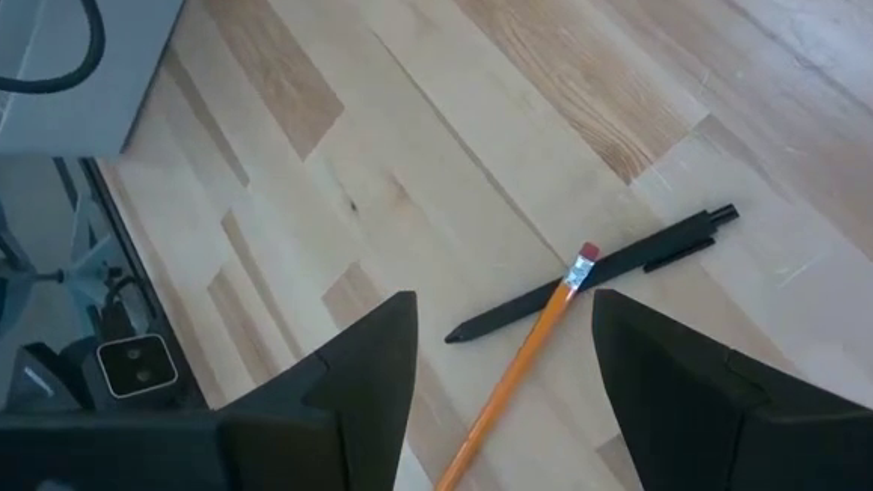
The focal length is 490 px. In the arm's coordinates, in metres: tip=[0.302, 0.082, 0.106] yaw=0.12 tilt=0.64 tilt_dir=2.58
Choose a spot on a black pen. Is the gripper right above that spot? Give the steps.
Black pen: at (593, 274)
Spot straight below the gripper: (617, 273)
Error right in the image ≈ -0.010 m
Error up in the image ≈ -0.001 m
Image right, in the arm's axes = (cos(yaw), sin(yaw)) = (cos(0.12), sin(0.12)) = (0.993, 0.120)
Image up, in the arm's axes = (-sin(yaw), cos(yaw)) = (-0.120, 0.993)
Move = error right × image right + error up × image up = -0.010 × (0.993, 0.120) + (-0.001) × (-0.120, 0.993) = (-0.010, -0.002) m
Target = tip + move = (0.302, 0.082) + (-0.010, -0.002) = (0.292, 0.080) m
Length of the move = √((-0.010)² + (-0.002)²) = 0.010 m
Lined up (within 0.02 m)? 0.010 < 0.02, so yes
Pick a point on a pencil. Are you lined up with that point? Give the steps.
Pencil: at (525, 348)
Spot straight below the gripper: (617, 273)
Error right in the image ≈ -0.041 m
Error up in the image ≈ -0.035 m
Image right, in the arm's axes = (cos(yaw), sin(yaw)) = (cos(0.12), sin(0.12)) = (0.993, 0.120)
Image up, in the arm's axes = (-sin(yaw), cos(yaw)) = (-0.120, 0.993)
Move = error right × image right + error up × image up = -0.041 × (0.993, 0.120) + (-0.035) × (-0.120, 0.993) = (-0.037, -0.040) m
Target = tip + move = (0.302, 0.082) + (-0.037, -0.040) = (0.265, 0.042) m
Length of the move = √((-0.037)² + (-0.040)²) = 0.054 m
Lined up (within 0.02 m)? 0.054 ≥ 0.02, so no
